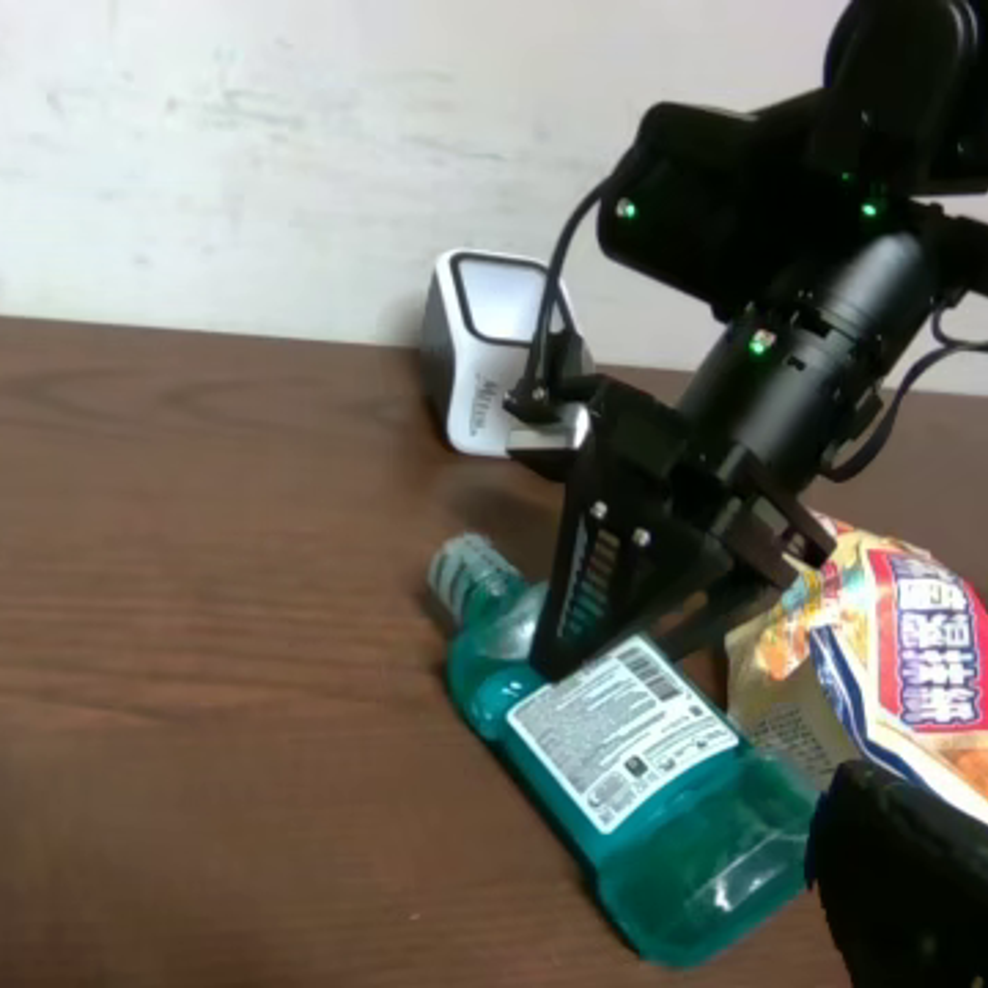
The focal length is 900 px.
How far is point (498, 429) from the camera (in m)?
0.516
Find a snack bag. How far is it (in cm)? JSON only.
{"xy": [874, 668], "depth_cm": 32.9}
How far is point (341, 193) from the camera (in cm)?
57.7
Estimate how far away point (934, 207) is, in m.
0.292
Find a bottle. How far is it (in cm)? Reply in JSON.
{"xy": [679, 810], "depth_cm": 28.0}
